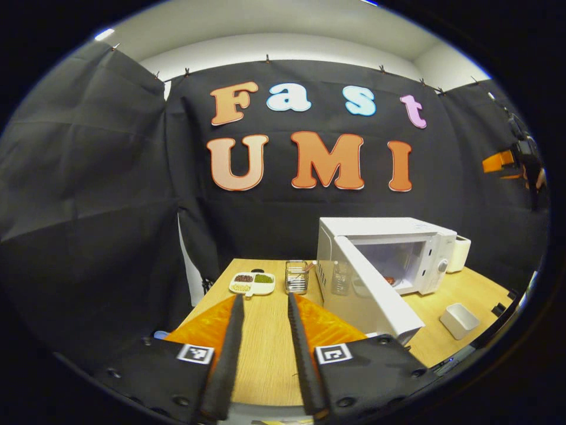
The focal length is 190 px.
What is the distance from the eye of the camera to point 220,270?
1.09 meters

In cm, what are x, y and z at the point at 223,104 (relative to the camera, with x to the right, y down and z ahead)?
(-30.5, -68.0, 84.2)

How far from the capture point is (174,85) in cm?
81.4

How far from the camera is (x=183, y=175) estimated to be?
0.93 m

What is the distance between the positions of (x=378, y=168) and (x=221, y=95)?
960 mm

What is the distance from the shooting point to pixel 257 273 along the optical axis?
0.70m

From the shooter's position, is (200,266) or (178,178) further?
(200,266)

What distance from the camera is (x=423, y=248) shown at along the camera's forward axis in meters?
0.45

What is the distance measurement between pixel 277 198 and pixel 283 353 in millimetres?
739

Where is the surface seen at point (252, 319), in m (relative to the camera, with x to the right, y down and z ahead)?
(-0.076, 0.329, 0.430)

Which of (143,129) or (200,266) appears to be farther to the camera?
(200,266)

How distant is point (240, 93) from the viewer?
0.83m

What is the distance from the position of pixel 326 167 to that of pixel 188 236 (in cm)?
85.6

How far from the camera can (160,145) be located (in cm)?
82.9

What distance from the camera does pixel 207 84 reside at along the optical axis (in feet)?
2.70

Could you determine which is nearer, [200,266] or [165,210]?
[165,210]

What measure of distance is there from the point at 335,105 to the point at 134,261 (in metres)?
1.27
